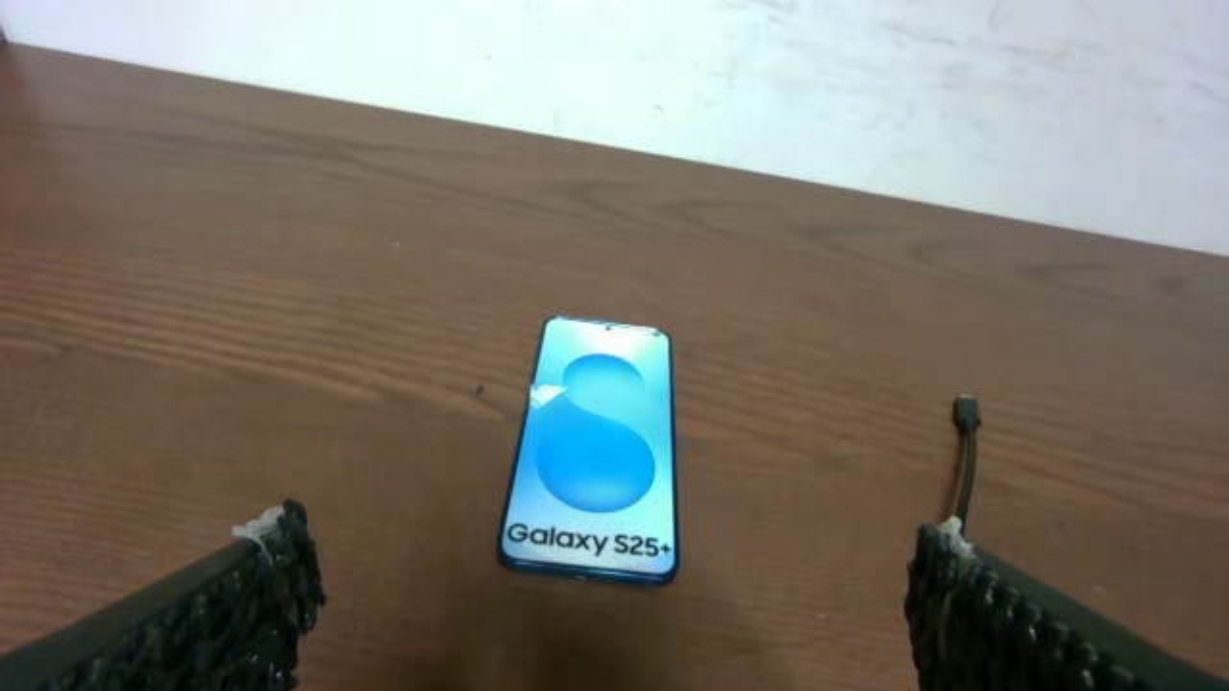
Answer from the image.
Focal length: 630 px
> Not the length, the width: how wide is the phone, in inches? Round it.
3 in
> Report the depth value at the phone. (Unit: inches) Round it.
11 in
